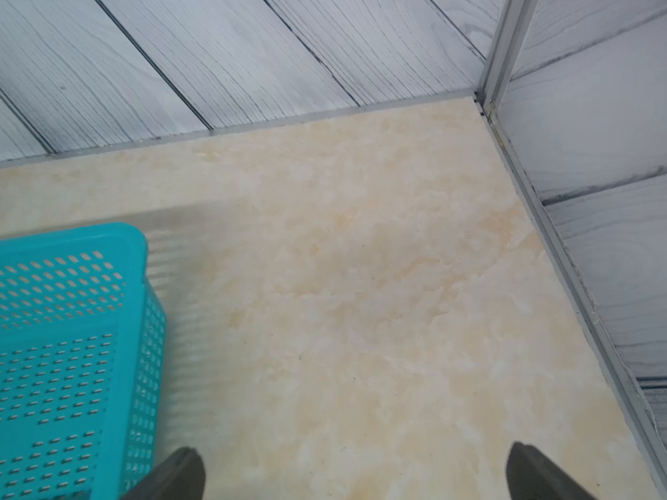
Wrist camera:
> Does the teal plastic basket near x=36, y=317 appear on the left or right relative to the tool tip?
left
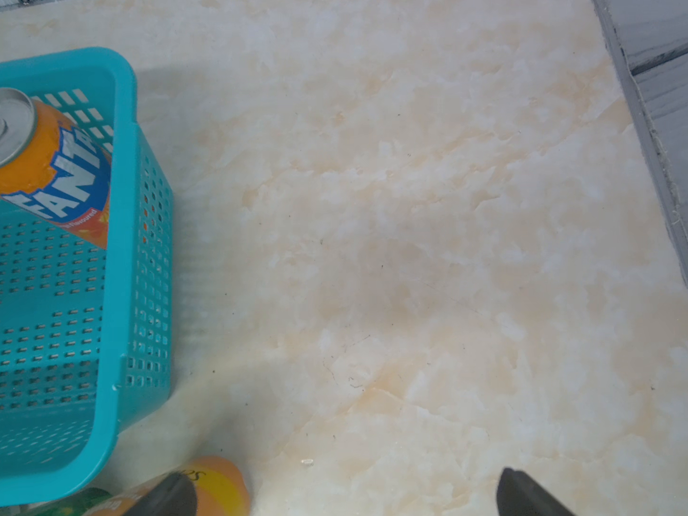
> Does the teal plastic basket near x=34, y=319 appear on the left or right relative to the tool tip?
left
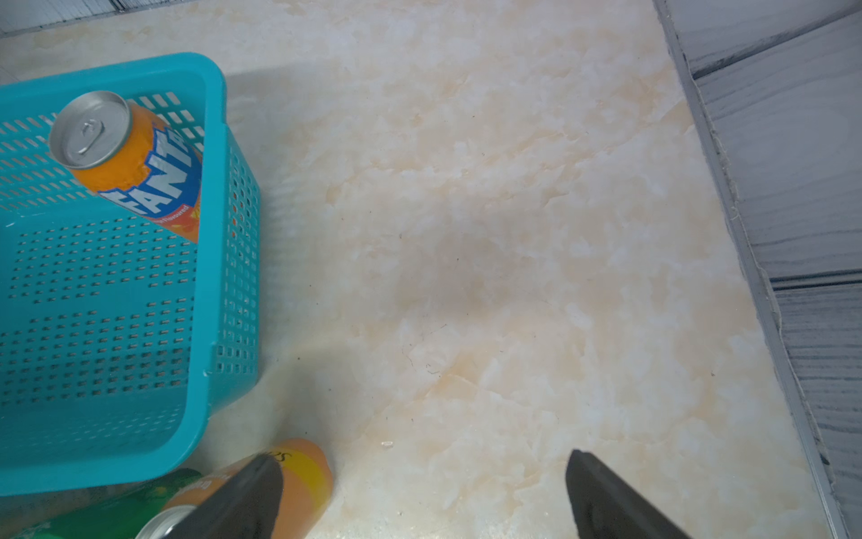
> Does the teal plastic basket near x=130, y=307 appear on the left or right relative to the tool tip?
left
